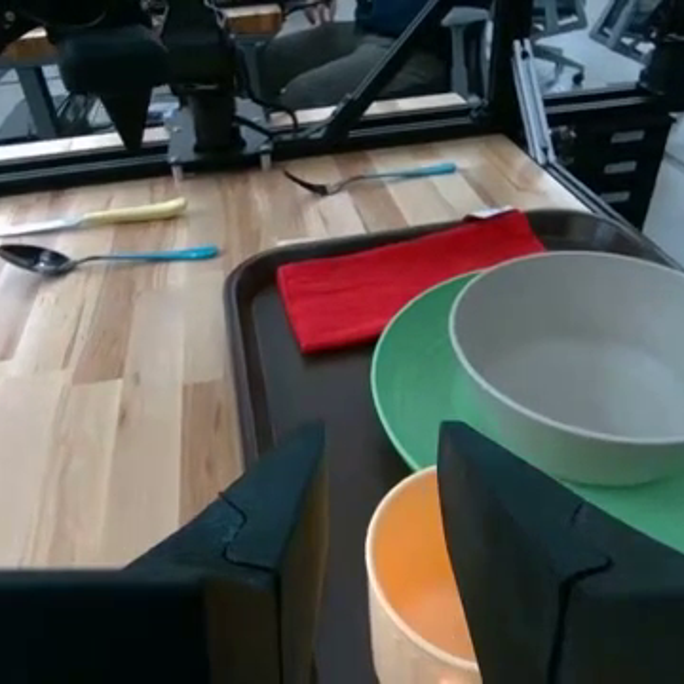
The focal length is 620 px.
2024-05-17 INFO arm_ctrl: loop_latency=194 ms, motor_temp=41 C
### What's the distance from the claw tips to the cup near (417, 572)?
7.5 inches.

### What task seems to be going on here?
Setting or clearing a table

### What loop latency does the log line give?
194 ms

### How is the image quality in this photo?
The scene is well lit, but the picture is a little soft and low in detail.

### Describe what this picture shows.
Dark gripper fingers reach toward an orange cup beside a green plate, a pale bowl and a red cloth on a dark tray, with a knife, spoon and fork on the wooden table.

